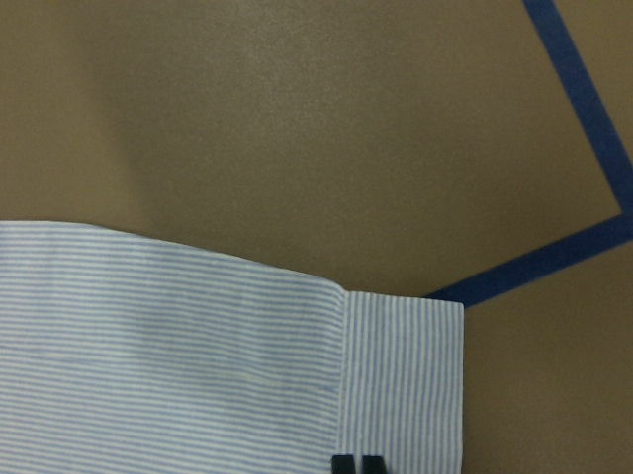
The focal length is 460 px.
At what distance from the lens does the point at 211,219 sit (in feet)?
0.58

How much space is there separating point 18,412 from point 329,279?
135 millimetres

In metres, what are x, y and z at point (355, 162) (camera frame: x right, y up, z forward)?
(0.014, 0.028, 0.173)

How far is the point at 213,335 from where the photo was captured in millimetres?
173

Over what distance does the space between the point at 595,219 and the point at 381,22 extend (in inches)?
4.22

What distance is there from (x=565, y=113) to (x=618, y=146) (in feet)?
0.07

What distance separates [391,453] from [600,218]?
11.2cm

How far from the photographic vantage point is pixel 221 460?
0.554 feet

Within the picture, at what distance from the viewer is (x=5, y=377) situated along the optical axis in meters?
0.18

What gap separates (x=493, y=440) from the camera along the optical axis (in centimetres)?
16.3

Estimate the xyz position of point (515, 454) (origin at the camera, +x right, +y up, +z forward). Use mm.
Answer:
(70, -78, 162)

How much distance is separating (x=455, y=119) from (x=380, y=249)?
0.182 feet

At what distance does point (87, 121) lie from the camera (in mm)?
185

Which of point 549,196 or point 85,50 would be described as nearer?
point 549,196

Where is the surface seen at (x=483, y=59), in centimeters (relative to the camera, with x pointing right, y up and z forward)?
(6.1, 6.5, 17.0)

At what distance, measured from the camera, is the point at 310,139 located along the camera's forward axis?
0.575ft

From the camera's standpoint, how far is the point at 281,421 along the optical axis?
0.17 meters

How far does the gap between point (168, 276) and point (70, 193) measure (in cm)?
5.4

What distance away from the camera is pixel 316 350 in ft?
0.55
